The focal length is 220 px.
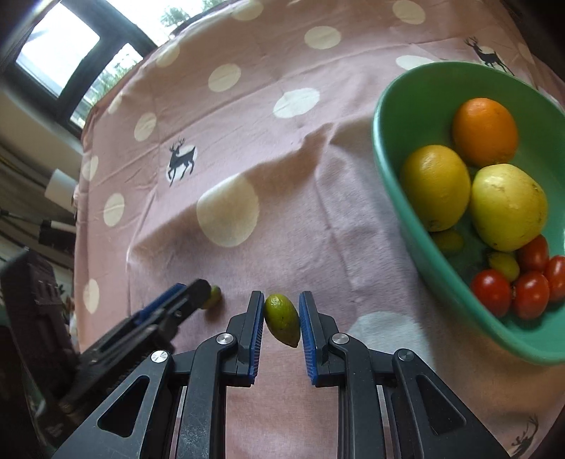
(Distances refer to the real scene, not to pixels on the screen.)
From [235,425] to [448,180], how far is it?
23.0cm

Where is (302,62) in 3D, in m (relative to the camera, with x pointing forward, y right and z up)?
(0.274, 0.035, 0.301)

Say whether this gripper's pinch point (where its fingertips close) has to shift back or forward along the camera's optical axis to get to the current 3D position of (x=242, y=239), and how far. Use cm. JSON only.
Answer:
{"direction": "forward", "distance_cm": 6.7}

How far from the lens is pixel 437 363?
7.5cm

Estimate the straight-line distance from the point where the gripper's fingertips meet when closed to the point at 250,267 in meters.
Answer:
0.064

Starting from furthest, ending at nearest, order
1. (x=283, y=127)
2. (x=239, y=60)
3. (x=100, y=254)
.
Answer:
(x=100, y=254)
(x=239, y=60)
(x=283, y=127)

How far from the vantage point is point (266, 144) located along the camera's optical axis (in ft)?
0.776

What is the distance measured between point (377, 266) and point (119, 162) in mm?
514

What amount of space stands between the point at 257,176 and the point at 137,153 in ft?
1.149

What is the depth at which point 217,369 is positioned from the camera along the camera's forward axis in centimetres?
6.1

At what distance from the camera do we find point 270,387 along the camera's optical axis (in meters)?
0.136

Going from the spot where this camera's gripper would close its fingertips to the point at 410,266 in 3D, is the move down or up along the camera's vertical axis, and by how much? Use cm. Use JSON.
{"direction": "up", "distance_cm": 2.3}

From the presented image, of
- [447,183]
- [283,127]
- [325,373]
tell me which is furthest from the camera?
[283,127]

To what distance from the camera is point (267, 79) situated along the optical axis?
0.293m

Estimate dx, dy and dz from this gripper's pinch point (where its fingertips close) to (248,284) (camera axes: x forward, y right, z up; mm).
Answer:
(51, -29, 0)

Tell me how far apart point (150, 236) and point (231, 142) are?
0.164 metres

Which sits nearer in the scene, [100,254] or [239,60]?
[239,60]

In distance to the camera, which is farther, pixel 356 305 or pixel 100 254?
pixel 100 254

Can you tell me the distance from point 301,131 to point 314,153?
0.075m

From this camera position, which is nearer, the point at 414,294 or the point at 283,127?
the point at 414,294

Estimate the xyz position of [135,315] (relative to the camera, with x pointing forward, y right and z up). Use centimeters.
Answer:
(15.5, -12.9, -6.5)

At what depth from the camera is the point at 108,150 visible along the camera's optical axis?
1.200ft

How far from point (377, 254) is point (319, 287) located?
0.154 feet

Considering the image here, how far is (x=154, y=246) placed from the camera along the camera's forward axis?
0.753 ft

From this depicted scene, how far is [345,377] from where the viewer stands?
0.201 ft

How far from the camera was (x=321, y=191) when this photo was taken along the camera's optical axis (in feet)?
0.506

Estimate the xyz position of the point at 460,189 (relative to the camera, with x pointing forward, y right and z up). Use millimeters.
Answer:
(92, 104, 31)
